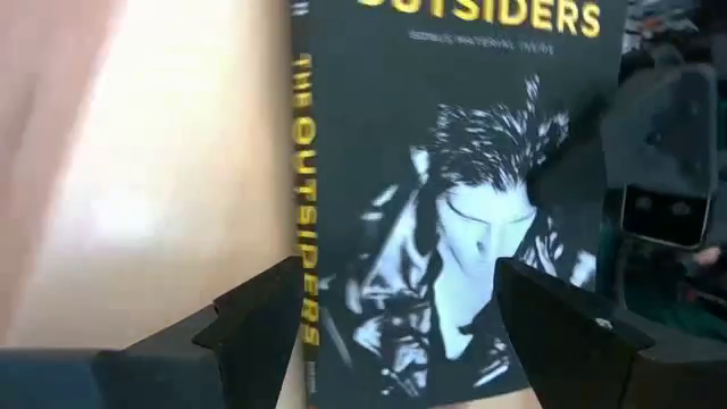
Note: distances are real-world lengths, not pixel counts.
spatial distance point (535, 93) to point (153, 135): 5.4 in
point (153, 135) vs point (358, 194) nearer: point (153, 135)
farther from lens, point (569, 66) or point (49, 265): point (569, 66)
camera range to point (535, 93): 5.8 in
point (3, 216) camera distance: 3.2 in
estimated depth of point (274, 213): 5.2 in
